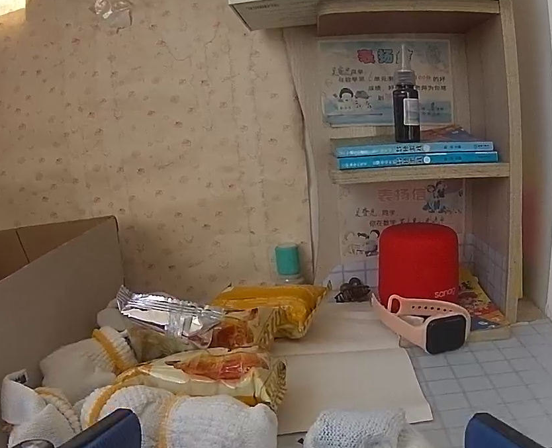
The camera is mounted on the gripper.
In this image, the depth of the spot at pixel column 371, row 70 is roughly 51.1 cm.
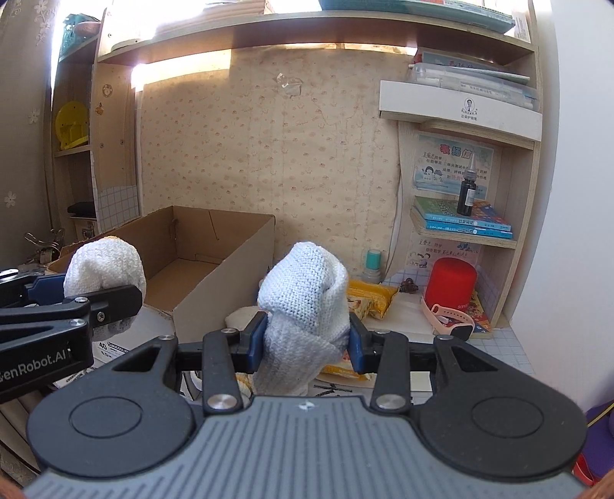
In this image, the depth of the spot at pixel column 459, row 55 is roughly 35.5 cm.
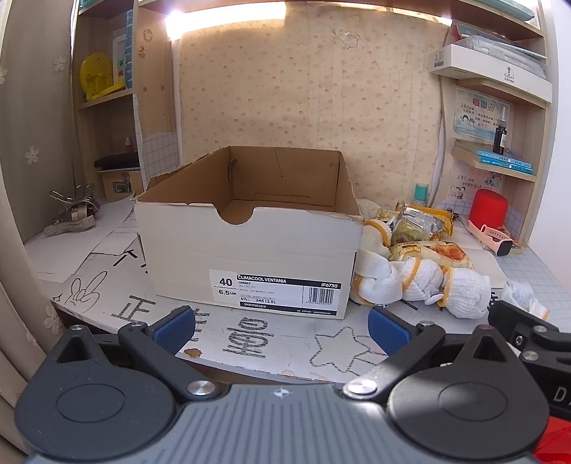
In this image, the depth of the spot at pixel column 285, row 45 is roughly 46.7 cm.
